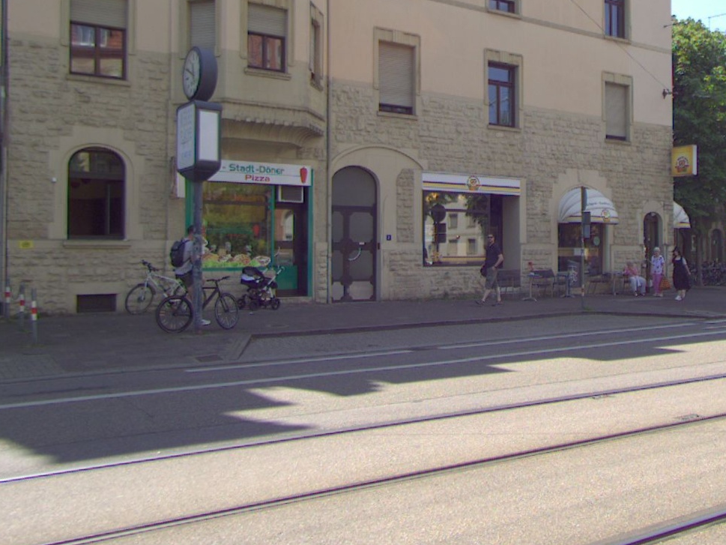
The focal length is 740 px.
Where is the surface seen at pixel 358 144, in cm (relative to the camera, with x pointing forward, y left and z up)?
(2029, 9, 338)

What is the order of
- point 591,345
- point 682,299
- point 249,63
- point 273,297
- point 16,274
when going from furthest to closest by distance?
point 682,299, point 273,297, point 249,63, point 16,274, point 591,345

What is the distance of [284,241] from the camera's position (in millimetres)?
19868

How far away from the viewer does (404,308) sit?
17.6m

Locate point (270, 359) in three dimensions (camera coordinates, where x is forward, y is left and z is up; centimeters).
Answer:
(1162, 138, -126)

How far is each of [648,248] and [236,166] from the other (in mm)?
15753

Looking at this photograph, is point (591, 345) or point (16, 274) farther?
point (16, 274)

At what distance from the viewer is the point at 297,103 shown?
60.0ft

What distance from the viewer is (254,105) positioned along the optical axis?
1782 centimetres

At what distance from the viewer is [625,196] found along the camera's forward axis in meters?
24.9

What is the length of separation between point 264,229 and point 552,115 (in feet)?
33.6

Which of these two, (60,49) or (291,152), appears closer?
(60,49)

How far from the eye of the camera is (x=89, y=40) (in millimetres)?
17479

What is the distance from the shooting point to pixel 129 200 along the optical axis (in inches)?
699

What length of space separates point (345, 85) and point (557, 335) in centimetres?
962

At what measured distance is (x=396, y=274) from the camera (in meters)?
20.9

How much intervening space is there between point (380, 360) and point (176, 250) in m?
5.26

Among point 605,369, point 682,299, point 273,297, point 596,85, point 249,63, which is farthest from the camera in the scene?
point 596,85

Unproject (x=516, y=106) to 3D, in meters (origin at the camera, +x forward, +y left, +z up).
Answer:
(22.82, -4.89, 5.05)

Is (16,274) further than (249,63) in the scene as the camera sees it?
No

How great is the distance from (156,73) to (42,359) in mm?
8381

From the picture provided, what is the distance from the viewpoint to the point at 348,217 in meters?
20.4

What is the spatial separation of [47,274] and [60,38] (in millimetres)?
4985
